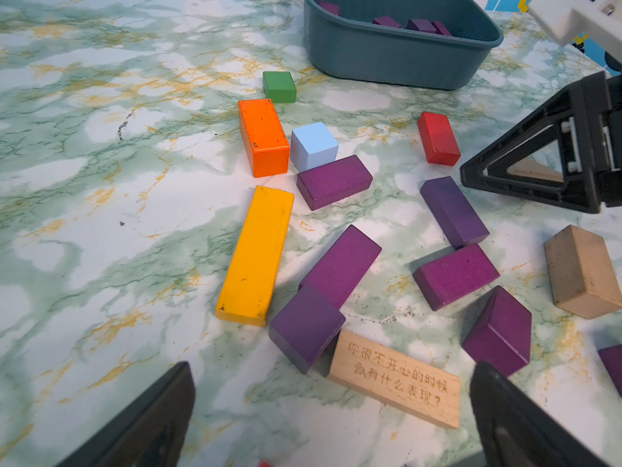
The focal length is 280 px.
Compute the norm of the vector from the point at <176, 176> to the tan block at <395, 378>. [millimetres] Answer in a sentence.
distance from the point at <176, 176> to the tan block at <395, 378> is roughly 206 mm
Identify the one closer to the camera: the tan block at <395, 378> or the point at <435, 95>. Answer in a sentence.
Between the tan block at <395, 378> and the point at <435, 95>, the one more in the foreground is the tan block at <395, 378>.
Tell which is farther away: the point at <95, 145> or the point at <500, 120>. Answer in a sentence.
Comparing the point at <95, 145> with the point at <500, 120>, the object at greater depth is the point at <500, 120>.
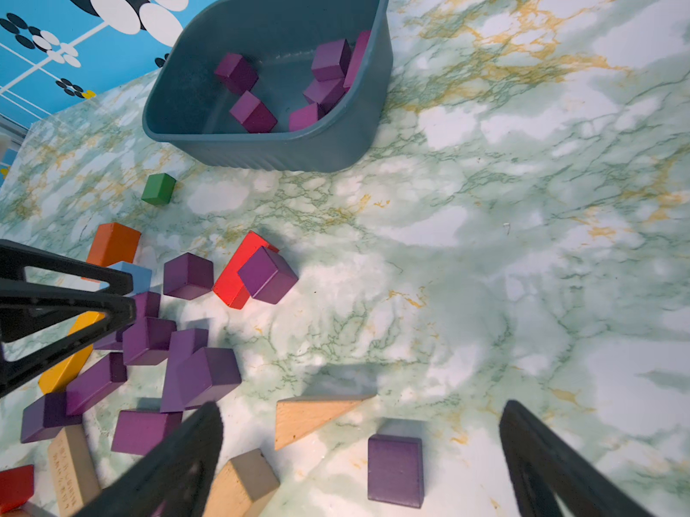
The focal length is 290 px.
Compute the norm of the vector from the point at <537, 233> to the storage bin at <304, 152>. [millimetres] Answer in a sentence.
distance from the point at <537, 233> to the storage bin at <304, 152> is roughly 175 mm
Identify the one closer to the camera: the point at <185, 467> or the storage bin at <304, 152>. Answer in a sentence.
Between the point at <185, 467> and the storage bin at <304, 152>, the one more in the foreground is the point at <185, 467>.
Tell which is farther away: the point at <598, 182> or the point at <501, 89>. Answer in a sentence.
Comparing the point at <598, 182> with the point at <501, 89>, the object at greater depth is the point at <501, 89>.
